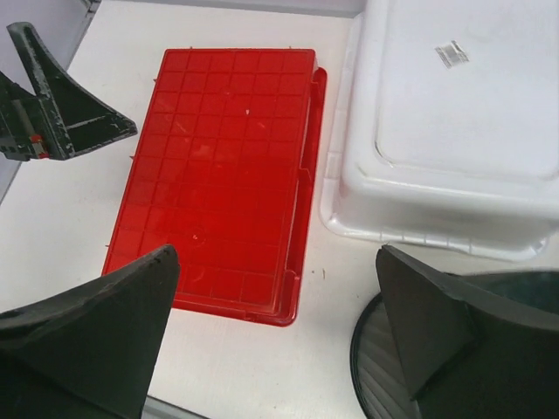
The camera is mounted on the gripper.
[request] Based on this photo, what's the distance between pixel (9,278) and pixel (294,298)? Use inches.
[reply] approximately 20 inches
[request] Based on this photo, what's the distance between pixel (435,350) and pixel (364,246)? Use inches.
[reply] approximately 16 inches
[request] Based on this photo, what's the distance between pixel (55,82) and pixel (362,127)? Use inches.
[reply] approximately 12 inches
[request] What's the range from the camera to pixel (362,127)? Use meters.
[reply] approximately 0.40 meters
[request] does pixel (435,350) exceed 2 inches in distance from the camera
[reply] yes
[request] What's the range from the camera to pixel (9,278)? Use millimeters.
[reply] approximately 586 millimeters
